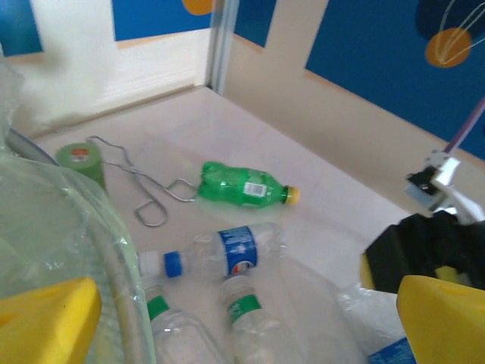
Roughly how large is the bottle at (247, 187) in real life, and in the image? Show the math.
True span ≈ 15.9 cm
Edge pixels: (201, 179), (298, 197)
Span in the image = sqrt((298 - 201)^2 + (197 - 179)^2) = 99 px
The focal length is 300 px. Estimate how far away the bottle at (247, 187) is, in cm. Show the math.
Distance from the camera = focal length * true span / span in the image = 300 * 15.9 / 99 = 48.2 cm
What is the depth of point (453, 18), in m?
0.461
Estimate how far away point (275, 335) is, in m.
0.314
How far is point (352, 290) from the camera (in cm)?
41.9
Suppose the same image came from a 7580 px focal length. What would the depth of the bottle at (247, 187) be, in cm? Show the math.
Distance from the camera = focal length * true span / span in the image = 7580 * 15.9 / 99 = 1217.4 cm
